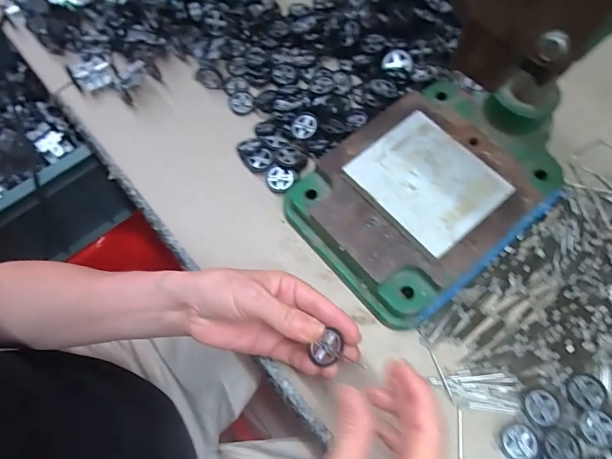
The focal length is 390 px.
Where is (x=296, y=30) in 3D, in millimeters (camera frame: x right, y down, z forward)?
(-12, -219, 450)

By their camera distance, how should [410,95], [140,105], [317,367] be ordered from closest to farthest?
1. [317,367]
2. [410,95]
3. [140,105]

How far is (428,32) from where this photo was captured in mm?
434

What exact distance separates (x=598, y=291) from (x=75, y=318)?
436mm

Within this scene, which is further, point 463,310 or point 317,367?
point 463,310

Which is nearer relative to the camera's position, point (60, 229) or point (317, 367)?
point (317, 367)

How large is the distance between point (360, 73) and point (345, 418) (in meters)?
0.359

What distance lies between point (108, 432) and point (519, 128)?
0.479 m

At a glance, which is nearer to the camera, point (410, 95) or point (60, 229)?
point (410, 95)

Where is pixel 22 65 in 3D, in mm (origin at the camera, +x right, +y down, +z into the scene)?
(-446, -253, 620)

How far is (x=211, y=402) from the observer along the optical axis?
519 mm

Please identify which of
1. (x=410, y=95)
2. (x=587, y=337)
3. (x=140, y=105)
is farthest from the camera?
(x=140, y=105)

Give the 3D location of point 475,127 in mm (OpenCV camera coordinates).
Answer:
(152, -89, 359)

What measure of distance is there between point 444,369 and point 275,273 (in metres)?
0.159

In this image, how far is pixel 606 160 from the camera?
1.299 feet

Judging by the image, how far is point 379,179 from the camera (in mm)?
327

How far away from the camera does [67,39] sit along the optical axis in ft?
1.476

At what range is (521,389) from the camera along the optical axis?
0.983 ft

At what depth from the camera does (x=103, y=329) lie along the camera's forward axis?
306 mm

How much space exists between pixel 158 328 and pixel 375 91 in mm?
297

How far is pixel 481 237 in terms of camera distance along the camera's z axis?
319 mm

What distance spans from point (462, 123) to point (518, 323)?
0.601 ft

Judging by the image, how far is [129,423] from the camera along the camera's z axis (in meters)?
0.376
